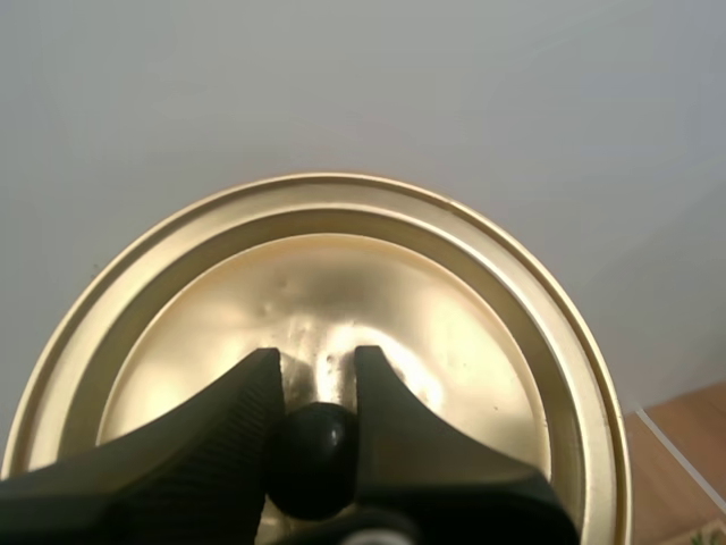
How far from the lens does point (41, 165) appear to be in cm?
20.2

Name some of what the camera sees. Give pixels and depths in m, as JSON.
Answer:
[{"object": "gold lid", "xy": [477, 329], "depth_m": 0.148}]

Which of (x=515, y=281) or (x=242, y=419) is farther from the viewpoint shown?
(x=515, y=281)

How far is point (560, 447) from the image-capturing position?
13.6 cm

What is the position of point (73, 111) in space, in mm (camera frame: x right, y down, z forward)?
(-131, -70, 192)

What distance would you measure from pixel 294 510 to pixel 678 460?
66.4cm

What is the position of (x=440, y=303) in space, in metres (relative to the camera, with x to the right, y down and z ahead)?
(0.023, 0.011, 0.149)

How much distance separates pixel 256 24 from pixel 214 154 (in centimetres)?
6.5

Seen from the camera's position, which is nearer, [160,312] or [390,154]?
[160,312]

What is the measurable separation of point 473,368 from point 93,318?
0.396ft

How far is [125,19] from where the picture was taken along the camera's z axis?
17.6 cm

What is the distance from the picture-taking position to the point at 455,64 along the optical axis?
0.223 m

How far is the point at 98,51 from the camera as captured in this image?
18.1 cm

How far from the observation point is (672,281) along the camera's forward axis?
424mm

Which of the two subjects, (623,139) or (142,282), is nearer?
(142,282)

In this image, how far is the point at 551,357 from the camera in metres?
0.137

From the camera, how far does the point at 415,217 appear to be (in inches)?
5.77

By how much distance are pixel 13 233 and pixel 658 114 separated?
1.252 ft
